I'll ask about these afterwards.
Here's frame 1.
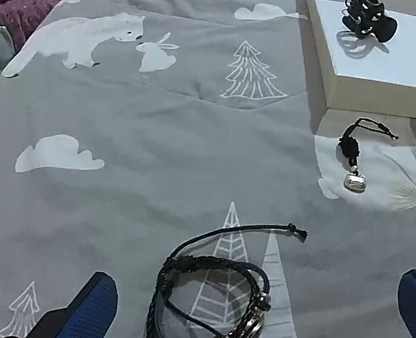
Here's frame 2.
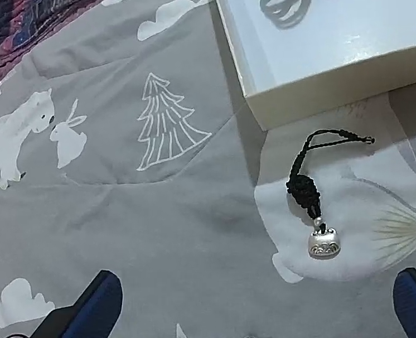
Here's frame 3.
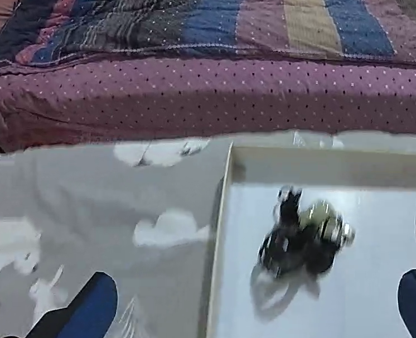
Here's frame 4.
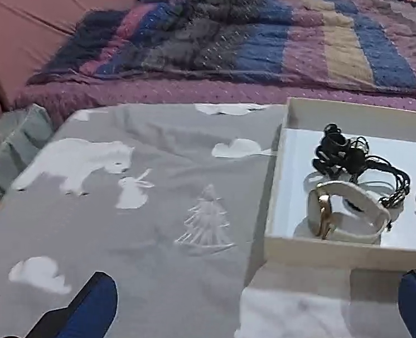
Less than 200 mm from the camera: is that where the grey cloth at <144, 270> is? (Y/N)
N
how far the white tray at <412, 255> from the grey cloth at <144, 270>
About 231 mm
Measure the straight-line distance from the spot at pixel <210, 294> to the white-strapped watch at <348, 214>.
About 157 mm
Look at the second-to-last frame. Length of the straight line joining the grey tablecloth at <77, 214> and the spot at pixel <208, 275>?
About 150 mm
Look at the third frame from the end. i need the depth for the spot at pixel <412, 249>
About 137 mm
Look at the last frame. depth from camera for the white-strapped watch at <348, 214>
About 319 mm
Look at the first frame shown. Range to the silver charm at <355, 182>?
About 219 mm
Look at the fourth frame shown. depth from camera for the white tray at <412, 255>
About 240 mm
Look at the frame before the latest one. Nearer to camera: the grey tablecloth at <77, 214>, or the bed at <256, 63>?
The grey tablecloth
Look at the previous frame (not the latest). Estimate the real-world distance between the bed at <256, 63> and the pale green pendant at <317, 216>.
About 765 mm
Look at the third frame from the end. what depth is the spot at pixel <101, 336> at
About 95 mm
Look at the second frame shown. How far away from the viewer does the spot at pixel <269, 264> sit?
About 163 mm
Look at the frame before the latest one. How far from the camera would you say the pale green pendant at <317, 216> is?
About 289 mm
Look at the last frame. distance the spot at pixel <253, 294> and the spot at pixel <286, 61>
About 1058 mm
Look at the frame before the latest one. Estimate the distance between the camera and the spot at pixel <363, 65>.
About 915 mm
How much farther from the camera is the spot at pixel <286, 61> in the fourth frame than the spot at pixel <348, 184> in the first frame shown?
953 mm
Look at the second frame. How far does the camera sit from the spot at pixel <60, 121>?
About 287 mm
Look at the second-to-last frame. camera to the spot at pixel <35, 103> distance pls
About 1053 mm
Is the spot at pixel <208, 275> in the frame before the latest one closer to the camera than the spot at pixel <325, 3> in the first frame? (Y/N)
Y
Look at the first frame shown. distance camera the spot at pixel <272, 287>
About 183 mm
